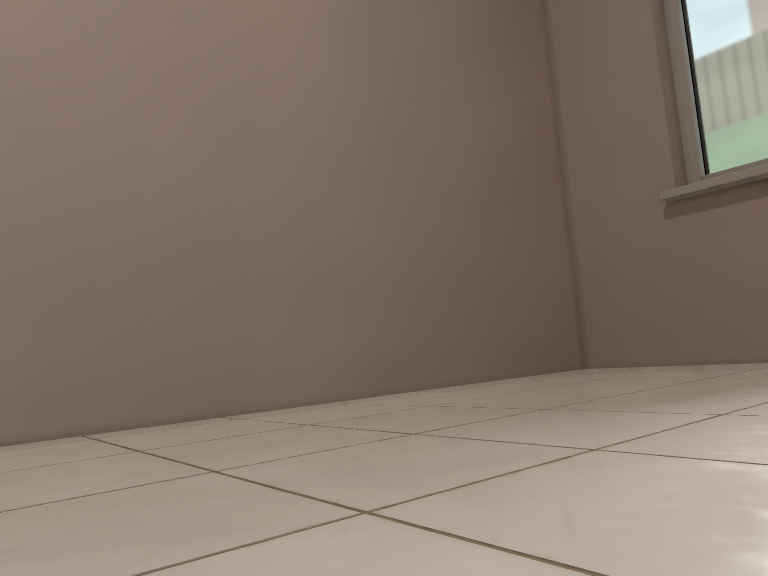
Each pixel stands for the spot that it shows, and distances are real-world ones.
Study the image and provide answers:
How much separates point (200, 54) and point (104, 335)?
0.736 metres

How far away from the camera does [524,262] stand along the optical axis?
7.181ft

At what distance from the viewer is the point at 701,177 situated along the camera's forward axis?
6.777 ft

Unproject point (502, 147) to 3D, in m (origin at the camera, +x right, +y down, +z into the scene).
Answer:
(0.427, -0.507, 2.200)

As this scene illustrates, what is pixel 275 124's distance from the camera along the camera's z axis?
1636 millimetres

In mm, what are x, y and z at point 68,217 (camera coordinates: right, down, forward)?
(-670, -150, 1295)

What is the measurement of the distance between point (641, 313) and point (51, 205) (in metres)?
1.839

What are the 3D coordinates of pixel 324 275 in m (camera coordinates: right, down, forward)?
(-0.163, -0.034, 1.666)

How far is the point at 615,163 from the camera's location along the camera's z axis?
2224mm

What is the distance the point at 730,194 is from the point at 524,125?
748 millimetres

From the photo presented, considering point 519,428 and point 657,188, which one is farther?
point 657,188

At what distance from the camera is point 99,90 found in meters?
1.369

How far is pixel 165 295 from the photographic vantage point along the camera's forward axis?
1398mm

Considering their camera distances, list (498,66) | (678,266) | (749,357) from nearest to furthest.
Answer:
(749,357) < (678,266) < (498,66)

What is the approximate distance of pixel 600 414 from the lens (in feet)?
3.078

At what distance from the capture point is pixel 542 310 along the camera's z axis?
2214 millimetres

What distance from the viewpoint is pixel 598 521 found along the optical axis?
0.397m

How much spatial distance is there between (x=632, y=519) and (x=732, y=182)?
5.826ft

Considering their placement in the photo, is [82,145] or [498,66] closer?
[82,145]

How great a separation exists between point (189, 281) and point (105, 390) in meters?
0.303

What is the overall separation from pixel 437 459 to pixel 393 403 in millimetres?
784

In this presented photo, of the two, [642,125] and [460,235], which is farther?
[642,125]

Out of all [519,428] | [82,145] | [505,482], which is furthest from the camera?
[82,145]
